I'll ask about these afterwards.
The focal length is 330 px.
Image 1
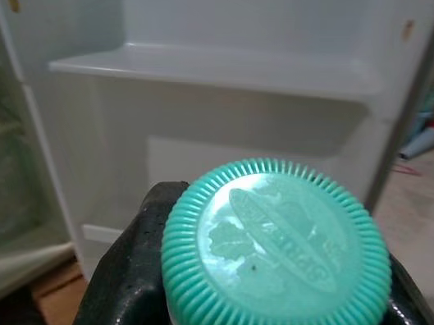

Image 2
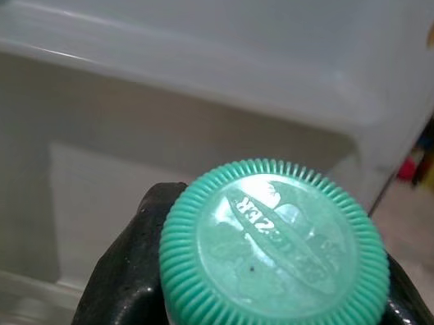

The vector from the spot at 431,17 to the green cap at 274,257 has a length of 0.155 m.
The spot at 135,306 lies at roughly 0.057 m from the camera.
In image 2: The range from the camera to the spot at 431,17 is 0.154 m.
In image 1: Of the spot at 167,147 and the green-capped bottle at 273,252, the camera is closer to the green-capped bottle at 273,252.
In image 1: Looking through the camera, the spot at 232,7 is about 0.311 m away.
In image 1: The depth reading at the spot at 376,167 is 0.301 m.
